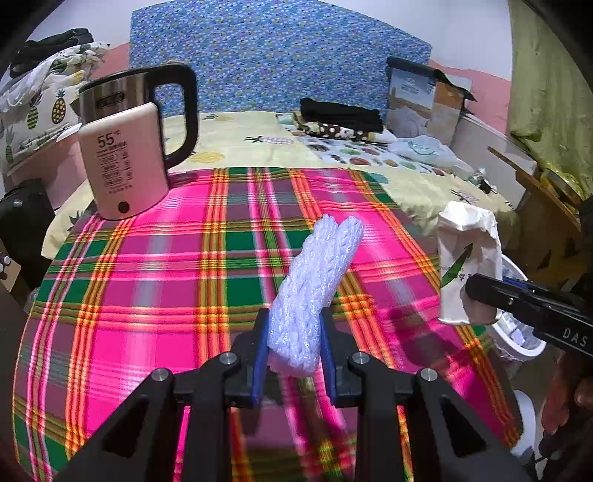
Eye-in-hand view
(1) Tell me the distance from the viewpoint to the spot at pixel column 397, row 322. Use cm.
Solution: 21.0
(2) What is the depth value of the spot at pixel column 387, row 144 (cm)?
Solution: 100.2
(3) Now find how far the spot at pixel column 484, row 320 is from the spot at pixel column 159, row 332. Use cm.
Solution: 26.9
